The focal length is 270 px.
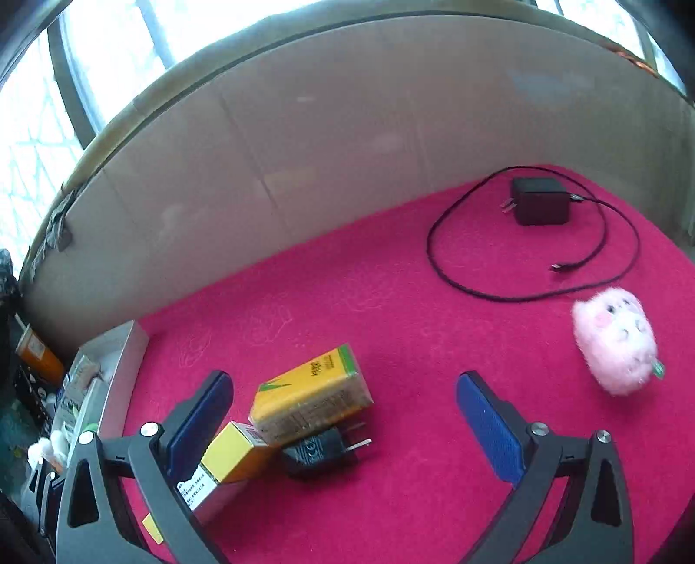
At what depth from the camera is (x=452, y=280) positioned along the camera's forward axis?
223 millimetres

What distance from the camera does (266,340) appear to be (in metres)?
0.252

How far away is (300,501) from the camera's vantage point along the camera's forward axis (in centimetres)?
13.8

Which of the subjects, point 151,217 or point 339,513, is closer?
point 339,513

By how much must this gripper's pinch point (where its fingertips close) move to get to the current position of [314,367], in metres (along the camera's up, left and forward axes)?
(-0.011, 0.021, 0.044)

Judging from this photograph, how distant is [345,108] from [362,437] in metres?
0.319

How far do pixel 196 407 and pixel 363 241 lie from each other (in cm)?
26.2

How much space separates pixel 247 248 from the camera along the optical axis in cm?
35.0

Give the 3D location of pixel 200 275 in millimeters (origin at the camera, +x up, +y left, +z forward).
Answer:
(30, 218, 365)

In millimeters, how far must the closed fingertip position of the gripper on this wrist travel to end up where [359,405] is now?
36

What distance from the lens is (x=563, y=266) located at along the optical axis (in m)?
0.174

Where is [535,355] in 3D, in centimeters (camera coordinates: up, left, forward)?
(-4.2, -13.4, 14.9)

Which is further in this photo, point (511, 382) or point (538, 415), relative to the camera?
point (511, 382)

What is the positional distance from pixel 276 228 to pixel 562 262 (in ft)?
1.079

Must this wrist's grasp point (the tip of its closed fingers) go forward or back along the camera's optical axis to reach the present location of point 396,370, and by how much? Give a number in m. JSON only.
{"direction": "forward", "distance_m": 0.057}

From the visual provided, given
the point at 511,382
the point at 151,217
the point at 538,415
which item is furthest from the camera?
the point at 151,217

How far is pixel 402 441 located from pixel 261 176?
0.307 meters

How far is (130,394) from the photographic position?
26.0 cm

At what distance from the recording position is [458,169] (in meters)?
0.313

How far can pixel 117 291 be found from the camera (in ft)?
1.156

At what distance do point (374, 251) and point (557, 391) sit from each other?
0.224 meters

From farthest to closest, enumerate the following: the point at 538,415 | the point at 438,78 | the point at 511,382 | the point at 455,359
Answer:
the point at 438,78 → the point at 455,359 → the point at 511,382 → the point at 538,415

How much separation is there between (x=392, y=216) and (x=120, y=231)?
39.7 centimetres

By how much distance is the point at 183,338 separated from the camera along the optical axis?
1.004 ft

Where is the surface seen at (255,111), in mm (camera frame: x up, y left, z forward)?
(206, 100, 237)

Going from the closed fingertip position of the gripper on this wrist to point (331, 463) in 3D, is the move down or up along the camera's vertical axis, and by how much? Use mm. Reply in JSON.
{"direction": "down", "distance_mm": 63}

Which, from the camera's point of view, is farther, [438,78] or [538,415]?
[438,78]
